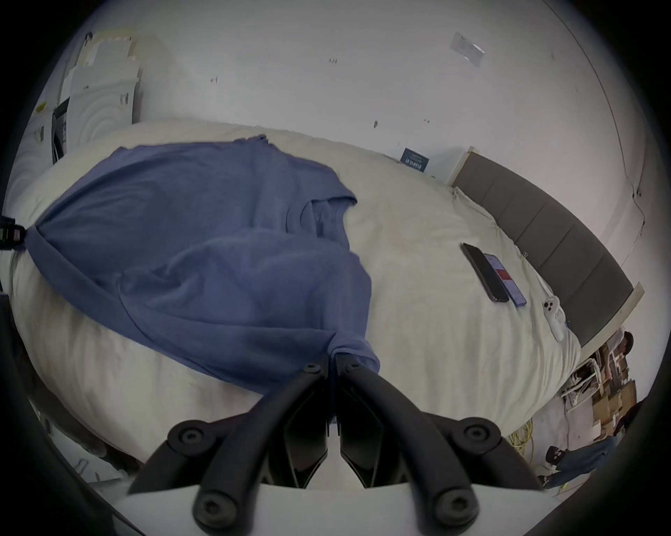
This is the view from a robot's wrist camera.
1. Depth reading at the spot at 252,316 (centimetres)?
About 15.1 cm from the camera.
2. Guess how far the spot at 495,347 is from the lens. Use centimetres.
It's 21.7 cm away.
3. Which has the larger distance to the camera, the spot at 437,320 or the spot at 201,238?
The spot at 437,320, I'd say.
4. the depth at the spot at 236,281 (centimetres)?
I'd say 16.1 cm.
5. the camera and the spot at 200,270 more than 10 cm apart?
yes
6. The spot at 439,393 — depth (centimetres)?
15.1 cm or so.
